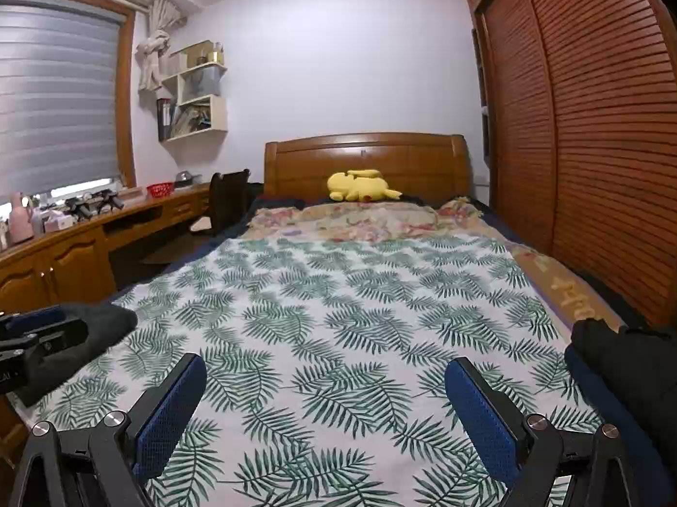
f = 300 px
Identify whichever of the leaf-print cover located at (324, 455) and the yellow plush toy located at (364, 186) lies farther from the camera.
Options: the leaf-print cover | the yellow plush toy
the yellow plush toy

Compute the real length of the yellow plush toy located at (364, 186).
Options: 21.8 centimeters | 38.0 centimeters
38.0 centimeters

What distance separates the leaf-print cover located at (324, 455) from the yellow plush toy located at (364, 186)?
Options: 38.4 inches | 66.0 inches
66.0 inches

